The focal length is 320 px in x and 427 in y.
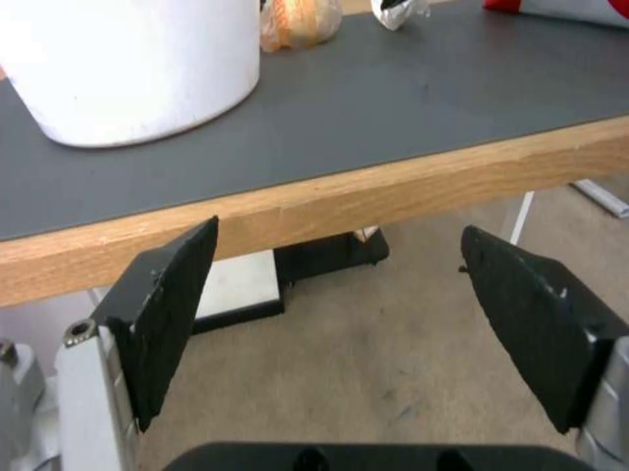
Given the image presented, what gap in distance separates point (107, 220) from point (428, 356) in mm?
965

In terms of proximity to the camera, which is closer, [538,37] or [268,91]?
[268,91]

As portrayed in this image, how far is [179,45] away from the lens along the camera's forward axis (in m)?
0.216

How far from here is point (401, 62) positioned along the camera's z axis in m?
0.327

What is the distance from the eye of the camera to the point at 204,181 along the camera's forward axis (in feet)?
0.666

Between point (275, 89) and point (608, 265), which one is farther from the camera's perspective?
point (608, 265)

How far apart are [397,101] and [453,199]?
90 millimetres

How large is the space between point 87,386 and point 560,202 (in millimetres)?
1790

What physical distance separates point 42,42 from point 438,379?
3.248 feet

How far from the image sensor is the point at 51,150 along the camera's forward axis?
24.8 centimetres

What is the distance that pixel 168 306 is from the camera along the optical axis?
0.090m

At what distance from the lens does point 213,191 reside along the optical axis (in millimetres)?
195

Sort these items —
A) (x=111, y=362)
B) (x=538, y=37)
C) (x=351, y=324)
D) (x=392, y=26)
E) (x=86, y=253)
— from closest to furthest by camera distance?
(x=111, y=362) < (x=86, y=253) < (x=538, y=37) < (x=392, y=26) < (x=351, y=324)

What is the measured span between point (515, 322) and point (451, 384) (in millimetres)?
935

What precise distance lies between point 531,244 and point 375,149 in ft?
4.371

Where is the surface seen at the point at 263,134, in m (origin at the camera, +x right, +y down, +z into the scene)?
(-0.038, -0.058, 0.240)

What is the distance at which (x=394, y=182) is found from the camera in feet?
0.636

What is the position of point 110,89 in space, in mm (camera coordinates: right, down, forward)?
(-137, -75, 213)

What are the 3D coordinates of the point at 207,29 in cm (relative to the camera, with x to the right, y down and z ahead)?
(-7.6, -11.0, 22.4)

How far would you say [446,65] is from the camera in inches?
12.36

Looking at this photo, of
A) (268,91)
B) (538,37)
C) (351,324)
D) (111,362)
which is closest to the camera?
(111,362)

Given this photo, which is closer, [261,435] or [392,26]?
[392,26]

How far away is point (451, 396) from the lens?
898mm
